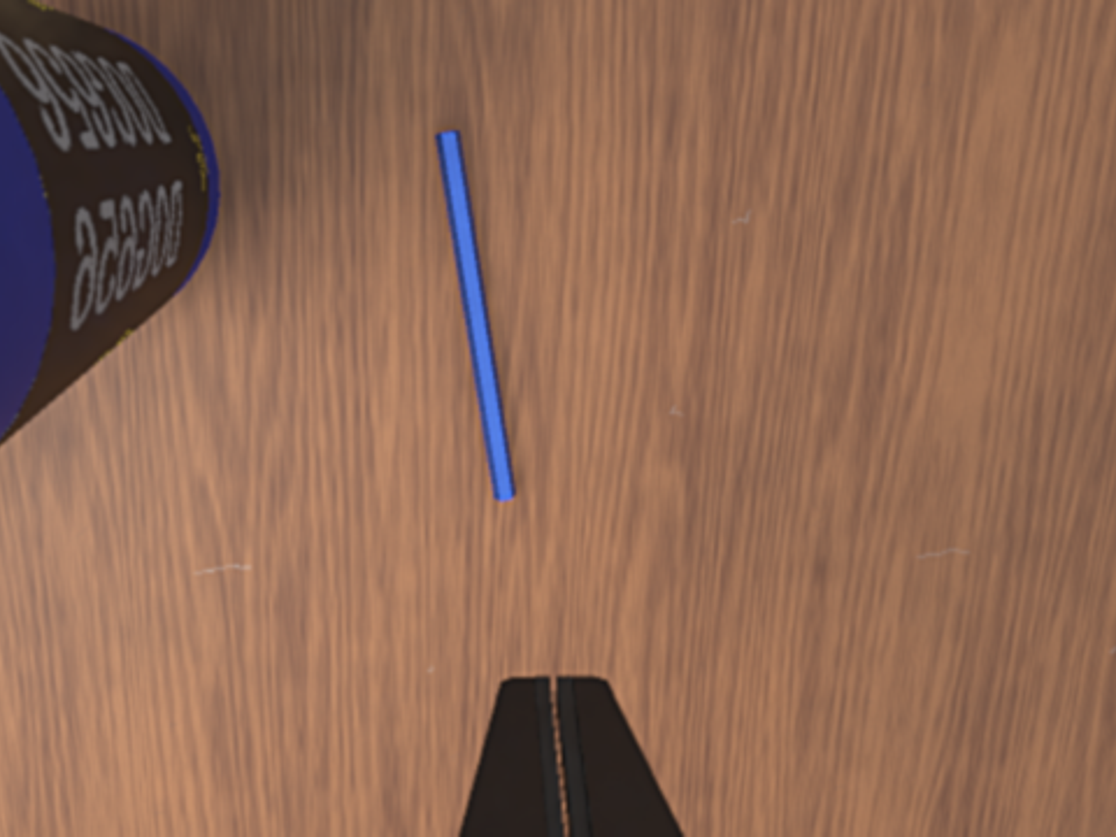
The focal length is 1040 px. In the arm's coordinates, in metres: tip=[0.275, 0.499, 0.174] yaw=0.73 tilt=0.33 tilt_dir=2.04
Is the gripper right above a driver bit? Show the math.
Driver bit: pixel (475, 312)
Where the gripper would land: (485, 478)
Offset right in the image ≈ -0.001 m
Offset up in the image ≈ 0.039 m
Image right, in the arm's axes = (cos(yaw), sin(yaw)) = (cos(0.73), sin(0.73)) = (0.745, 0.667)
Image up, in the arm's axes = (-sin(yaw), cos(yaw)) = (-0.667, 0.745)
Move = offset right × image right + offset up × image up = -0.001 × (0.745, 0.667) + 0.039 × (-0.667, 0.745) = (-0.027, 0.028) m
Goal = tip + move = (0.275, 0.499) + (-0.027, 0.028) = (0.248, 0.527) m
Length of the move = √((-0.027)² + 0.028²) = 0.039 m
Lined up (within 0.02 m)? 0.039 ≥ 0.02, so no
